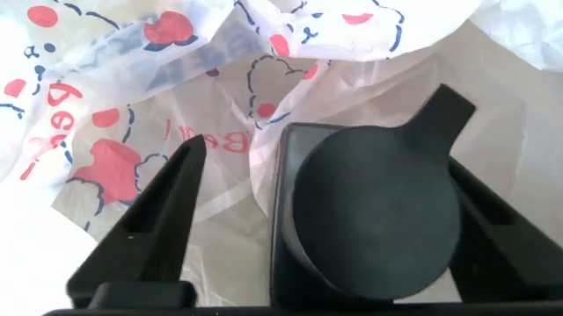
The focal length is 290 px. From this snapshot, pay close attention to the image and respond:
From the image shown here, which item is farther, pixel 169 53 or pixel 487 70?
pixel 487 70

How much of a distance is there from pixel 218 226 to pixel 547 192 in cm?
21.9

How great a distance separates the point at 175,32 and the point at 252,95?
6.0 centimetres

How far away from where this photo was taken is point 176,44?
0.161 meters

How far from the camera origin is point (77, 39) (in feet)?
0.499

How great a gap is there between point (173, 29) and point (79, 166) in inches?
3.95

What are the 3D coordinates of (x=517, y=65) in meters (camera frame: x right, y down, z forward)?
(0.176, -0.068, 0.208)

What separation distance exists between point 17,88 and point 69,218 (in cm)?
7.2

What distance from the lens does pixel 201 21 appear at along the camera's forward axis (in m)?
0.158

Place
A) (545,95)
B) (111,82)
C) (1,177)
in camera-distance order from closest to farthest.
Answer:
(1,177) < (111,82) < (545,95)

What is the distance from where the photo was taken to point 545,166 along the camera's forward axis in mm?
194

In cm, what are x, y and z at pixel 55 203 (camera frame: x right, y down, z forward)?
(-12.3, 2.5, 15.5)

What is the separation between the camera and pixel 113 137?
0.583ft

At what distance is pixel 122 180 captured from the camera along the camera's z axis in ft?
0.564

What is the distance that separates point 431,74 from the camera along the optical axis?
206 mm

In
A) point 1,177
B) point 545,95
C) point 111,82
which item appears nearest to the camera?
point 1,177

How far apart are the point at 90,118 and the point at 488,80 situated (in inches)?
10.93

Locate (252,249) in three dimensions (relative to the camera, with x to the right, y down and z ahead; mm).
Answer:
(-17, 56, 173)

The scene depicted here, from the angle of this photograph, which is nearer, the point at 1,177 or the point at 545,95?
the point at 1,177

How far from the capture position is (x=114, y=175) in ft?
0.566

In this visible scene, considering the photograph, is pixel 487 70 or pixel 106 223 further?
pixel 487 70

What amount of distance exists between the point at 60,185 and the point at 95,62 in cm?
7.1

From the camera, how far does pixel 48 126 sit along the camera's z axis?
0.153 m
